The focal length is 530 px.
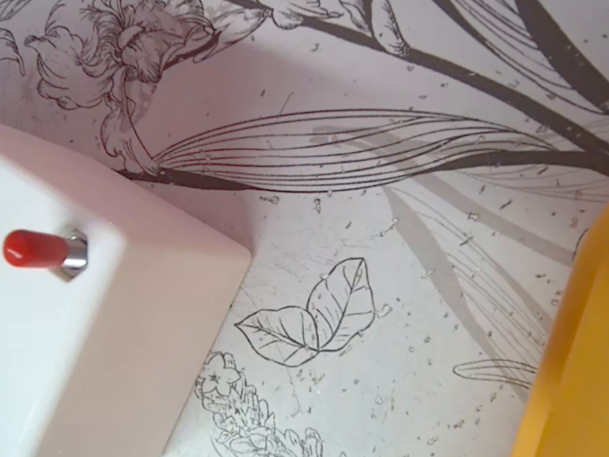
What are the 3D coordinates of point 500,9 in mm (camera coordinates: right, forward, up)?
(79, 236, 83)

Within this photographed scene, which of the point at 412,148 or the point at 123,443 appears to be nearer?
the point at 123,443

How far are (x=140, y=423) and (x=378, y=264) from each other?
11.8 centimetres

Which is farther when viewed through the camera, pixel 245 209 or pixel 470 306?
pixel 245 209

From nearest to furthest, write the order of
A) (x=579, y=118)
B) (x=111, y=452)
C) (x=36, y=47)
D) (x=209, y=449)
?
(x=111, y=452)
(x=579, y=118)
(x=209, y=449)
(x=36, y=47)

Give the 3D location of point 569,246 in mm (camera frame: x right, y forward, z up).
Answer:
(101, 220, -7)

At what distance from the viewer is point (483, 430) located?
22.0 centimetres

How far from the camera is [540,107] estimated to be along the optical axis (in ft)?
0.748

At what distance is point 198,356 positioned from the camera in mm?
238

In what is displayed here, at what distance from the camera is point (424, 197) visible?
0.770ft

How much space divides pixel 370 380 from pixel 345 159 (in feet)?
0.298

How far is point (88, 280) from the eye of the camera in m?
0.146

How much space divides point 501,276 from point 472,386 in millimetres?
43

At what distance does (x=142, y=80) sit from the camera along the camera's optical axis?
10.80 inches

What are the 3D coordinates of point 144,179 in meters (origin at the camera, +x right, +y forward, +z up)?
(-0.083, 0.269, 0.023)

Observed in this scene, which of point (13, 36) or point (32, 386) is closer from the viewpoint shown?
point (32, 386)

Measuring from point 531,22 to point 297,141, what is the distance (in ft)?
0.343

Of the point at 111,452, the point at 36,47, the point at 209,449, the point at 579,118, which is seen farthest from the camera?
the point at 36,47

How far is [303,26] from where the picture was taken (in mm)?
256

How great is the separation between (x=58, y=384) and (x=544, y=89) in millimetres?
207

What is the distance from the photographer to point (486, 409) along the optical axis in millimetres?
220

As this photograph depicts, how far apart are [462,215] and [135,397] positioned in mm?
148

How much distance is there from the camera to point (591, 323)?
0.213 metres
